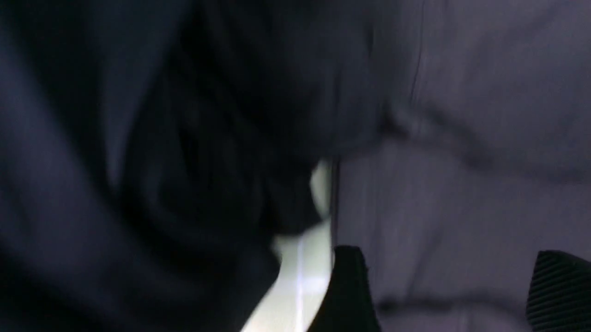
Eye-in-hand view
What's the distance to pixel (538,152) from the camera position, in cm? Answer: Approximately 22.8 cm.
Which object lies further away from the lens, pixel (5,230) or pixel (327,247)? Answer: My answer is pixel (327,247).
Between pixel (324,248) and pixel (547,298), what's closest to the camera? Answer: Pixel (547,298) is in front.
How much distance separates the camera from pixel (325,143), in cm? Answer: It's 21.1 cm away.
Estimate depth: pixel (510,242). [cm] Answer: Its depth is about 22.7 cm.
